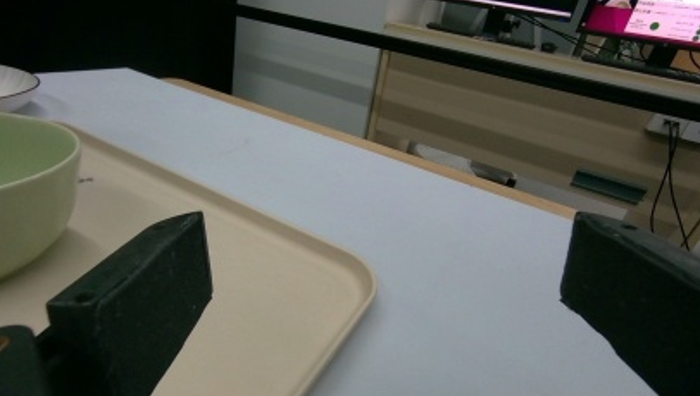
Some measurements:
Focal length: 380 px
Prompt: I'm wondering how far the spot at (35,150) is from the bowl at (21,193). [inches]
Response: 3.3

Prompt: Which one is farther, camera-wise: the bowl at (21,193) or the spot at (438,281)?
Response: spot at (438,281)

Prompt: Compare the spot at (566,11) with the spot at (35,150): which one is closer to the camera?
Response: spot at (35,150)

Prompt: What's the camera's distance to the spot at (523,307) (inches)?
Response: 9.8

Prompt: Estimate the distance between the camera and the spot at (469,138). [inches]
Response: 52.0

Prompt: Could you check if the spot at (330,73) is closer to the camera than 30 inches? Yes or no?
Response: No.

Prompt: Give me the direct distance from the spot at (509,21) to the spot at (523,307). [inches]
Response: 65.9

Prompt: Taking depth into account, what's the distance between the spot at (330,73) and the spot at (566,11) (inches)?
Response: 35.1

